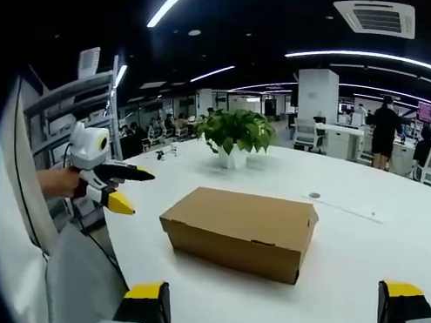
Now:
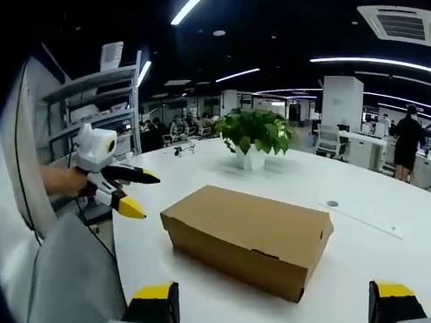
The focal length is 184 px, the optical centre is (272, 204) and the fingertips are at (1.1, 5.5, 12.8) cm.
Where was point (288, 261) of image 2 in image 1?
[284, 247]
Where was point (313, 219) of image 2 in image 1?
[299, 211]
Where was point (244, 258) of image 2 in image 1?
[242, 249]
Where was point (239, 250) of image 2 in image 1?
[238, 242]
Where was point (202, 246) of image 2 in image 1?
[201, 244]
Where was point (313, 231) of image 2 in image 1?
[300, 220]
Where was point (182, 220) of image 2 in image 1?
[182, 221]
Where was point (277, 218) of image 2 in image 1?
[268, 212]
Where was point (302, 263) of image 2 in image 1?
[296, 248]
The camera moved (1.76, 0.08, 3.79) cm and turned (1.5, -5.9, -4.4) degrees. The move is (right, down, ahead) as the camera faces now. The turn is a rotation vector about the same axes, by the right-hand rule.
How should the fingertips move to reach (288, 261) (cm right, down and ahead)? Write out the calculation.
Same point in image 1: (284, 247)
Lens distortion: too large to triangulate
Depth ≈ 22.6 cm
Right of the camera ≈ 2.1 cm
Down from the camera ≈ 7.4 cm
From the fingertips = (right, down, depth) − fingertips = (2.1, 7.4, 22.6) − (1.1, 5.5, 12.8) = (1.0, 1.9, 9.8) cm
Between the fingers? no
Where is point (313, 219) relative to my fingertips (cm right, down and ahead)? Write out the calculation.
Same point in image 1: (299, 211)
Lens distortion: small
With the camera's turn undone = (299, 211) rotated by (-1.5, 5.9, 4.4) degrees = (318, 219)
Parallax in x = 318 − 313 = 5 px, too small to triangulate
Depth ≈ 31.5 cm
Right of the camera ≈ 7.1 cm
Down from the camera ≈ 2.8 cm
From the fingertips = (right, down, depth) − fingertips = (7.1, 2.8, 31.5) − (1.1, 5.5, 12.8) = (6.0, -2.7, 18.7) cm
Between the fingers? no
